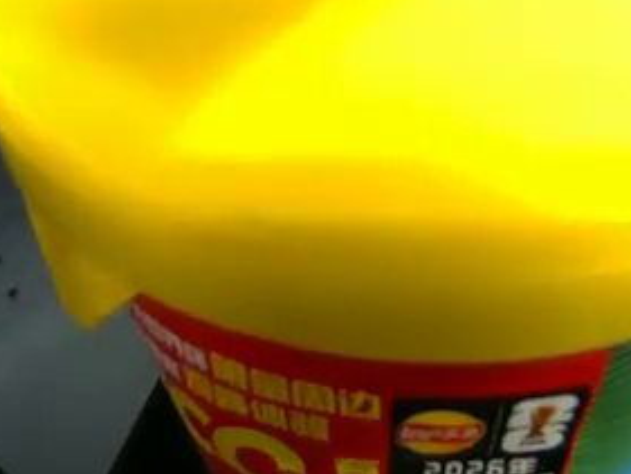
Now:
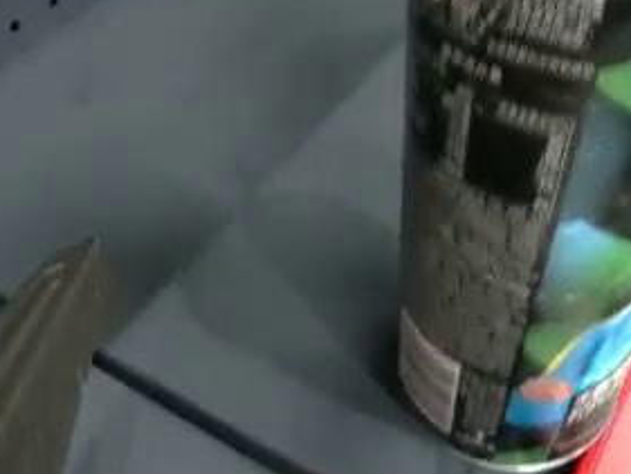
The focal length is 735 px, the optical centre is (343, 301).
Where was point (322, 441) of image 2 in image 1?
out of view
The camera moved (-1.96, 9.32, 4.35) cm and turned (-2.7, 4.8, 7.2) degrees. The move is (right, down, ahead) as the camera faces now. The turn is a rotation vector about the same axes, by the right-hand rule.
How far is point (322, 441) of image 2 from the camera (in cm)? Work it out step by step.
In image 1: out of view, so can't triangulate
Depth by eye: about 21.9 cm
